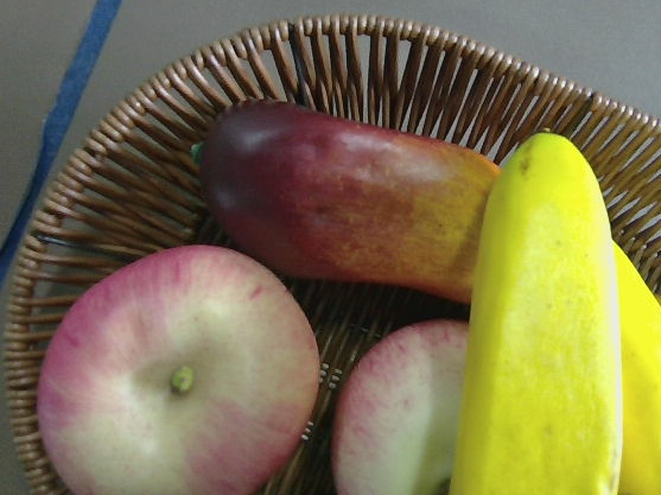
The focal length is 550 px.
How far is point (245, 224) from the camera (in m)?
0.176
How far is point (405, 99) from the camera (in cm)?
21.2
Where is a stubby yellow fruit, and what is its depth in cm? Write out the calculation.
Position in the image: (541, 411)
Opposite edges: (471, 311), (617, 325)
Size in the image = sqrt((617 - 471)^2 + (325 - 311)^2) = 147 px
True size ≈ 3.5 cm
Distance from the camera = focal length * true size / size in the image = 550 * 3.5 / 147 = 13.1 cm
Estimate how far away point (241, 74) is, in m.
0.195
